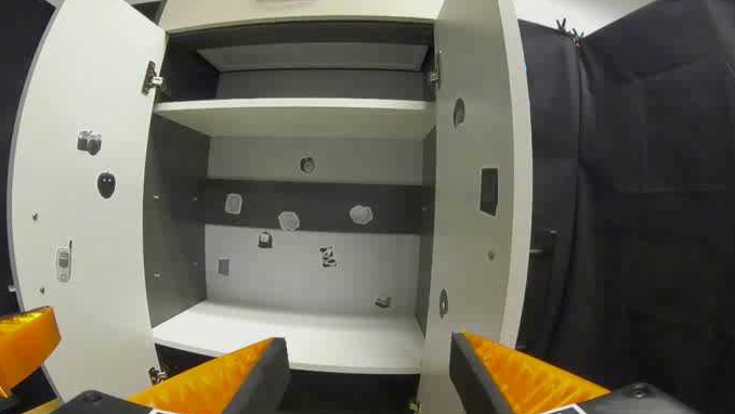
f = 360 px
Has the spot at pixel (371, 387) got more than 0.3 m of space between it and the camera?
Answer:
Yes.
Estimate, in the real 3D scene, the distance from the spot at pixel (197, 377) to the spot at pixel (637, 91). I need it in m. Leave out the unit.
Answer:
1.198
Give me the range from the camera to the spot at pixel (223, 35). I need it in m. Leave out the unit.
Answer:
0.488
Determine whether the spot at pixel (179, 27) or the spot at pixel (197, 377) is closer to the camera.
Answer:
spot at pixel (197, 377)
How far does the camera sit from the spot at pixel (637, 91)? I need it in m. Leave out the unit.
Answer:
0.766
